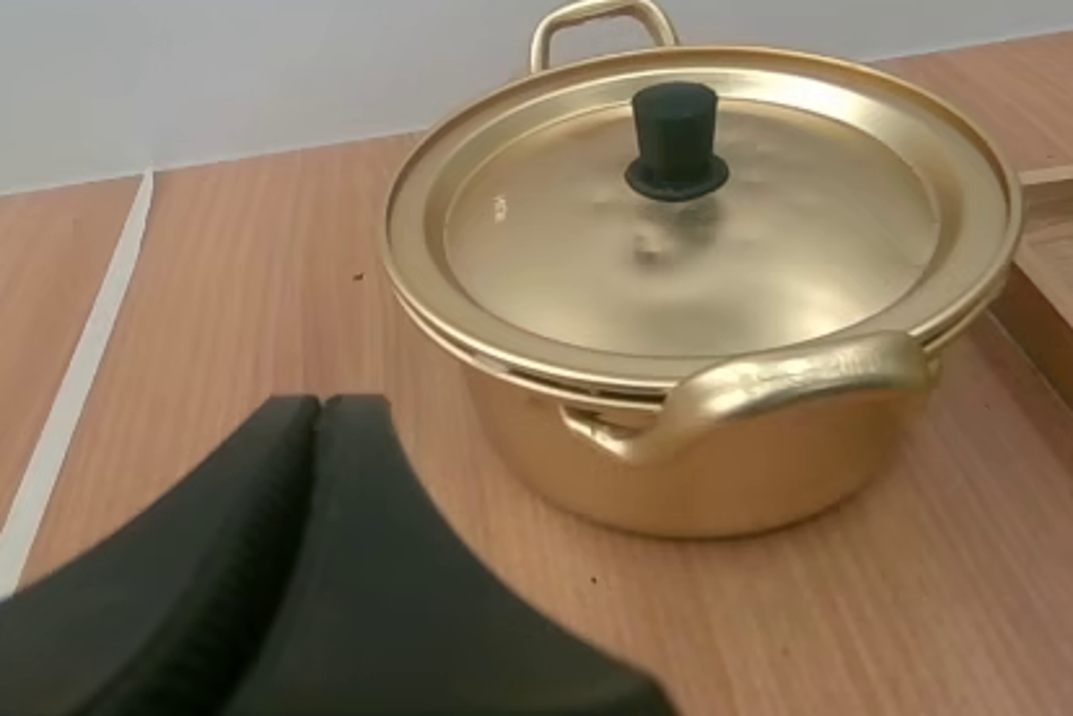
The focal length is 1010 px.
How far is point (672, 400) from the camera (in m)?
0.21
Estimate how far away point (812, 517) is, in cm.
27.5
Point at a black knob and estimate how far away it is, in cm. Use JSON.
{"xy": [675, 118], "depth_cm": 26.6}
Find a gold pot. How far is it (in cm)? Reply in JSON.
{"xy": [698, 263], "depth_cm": 25.4}
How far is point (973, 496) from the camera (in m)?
0.27
